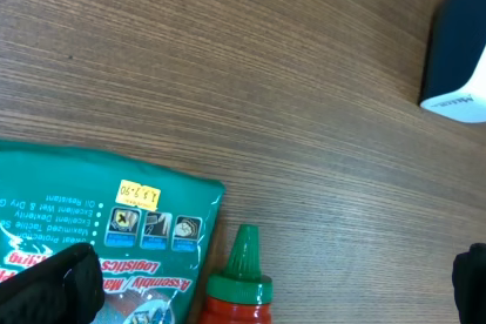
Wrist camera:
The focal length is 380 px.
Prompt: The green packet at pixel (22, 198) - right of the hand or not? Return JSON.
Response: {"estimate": false}

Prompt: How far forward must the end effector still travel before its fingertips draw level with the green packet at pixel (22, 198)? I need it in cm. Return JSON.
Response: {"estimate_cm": 7.3}

